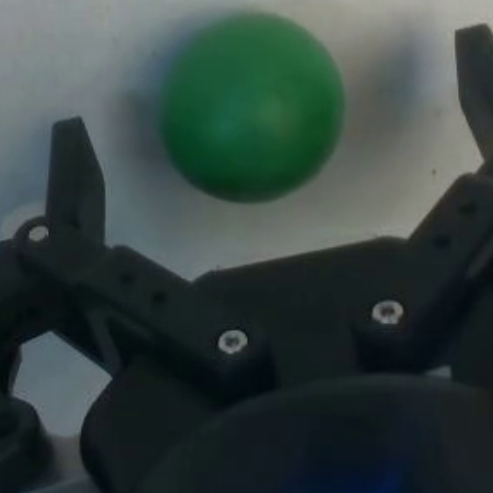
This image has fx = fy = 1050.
**Question:** Is the green ball's width under 0.018 meters? True or false?
**Answer:** False.

